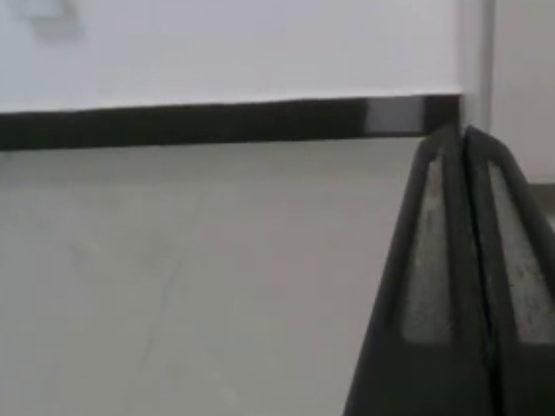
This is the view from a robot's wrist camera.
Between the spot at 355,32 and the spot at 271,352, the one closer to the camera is the spot at 271,352.
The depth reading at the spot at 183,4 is 75.6 centimetres.
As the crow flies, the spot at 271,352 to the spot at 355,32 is 36.8 centimetres.
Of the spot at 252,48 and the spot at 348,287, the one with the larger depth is the spot at 252,48.
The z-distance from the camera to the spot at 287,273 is 70.2 centimetres.
